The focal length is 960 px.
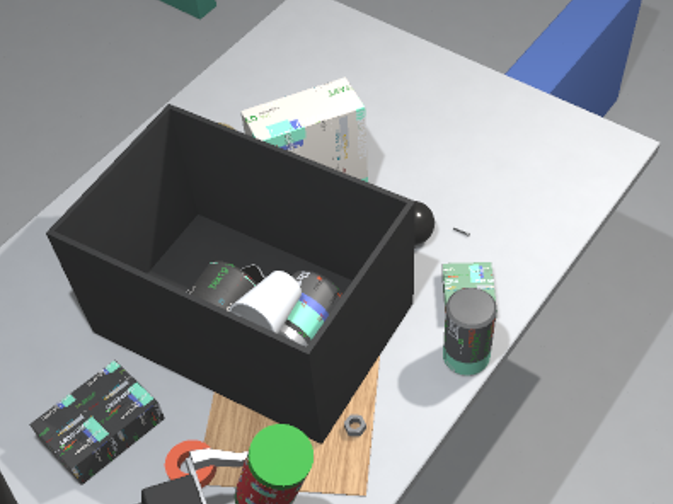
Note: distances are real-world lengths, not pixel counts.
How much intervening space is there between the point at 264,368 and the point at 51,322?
1.314ft

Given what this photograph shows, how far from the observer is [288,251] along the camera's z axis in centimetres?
145.1

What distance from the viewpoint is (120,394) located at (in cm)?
126.5

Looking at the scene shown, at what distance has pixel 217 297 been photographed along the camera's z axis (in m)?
1.30

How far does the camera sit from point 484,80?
5.509 feet

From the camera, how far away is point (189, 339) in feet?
4.02

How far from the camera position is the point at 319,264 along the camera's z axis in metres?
1.43

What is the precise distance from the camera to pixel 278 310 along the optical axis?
122.0cm

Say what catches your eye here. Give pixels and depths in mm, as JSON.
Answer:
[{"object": "bottle", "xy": [273, 472], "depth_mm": 993}, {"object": "cup", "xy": [270, 302], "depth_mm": 1217}, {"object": "box", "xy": [97, 421], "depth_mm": 1241}, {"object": "can", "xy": [469, 331], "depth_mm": 1221}]

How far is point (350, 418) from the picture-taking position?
1260mm

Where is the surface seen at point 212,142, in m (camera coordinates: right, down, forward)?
(-0.170, -0.149, 1.349)

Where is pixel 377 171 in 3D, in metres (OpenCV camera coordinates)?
(0.066, -0.129, 1.559)

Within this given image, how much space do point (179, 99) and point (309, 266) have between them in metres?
0.44
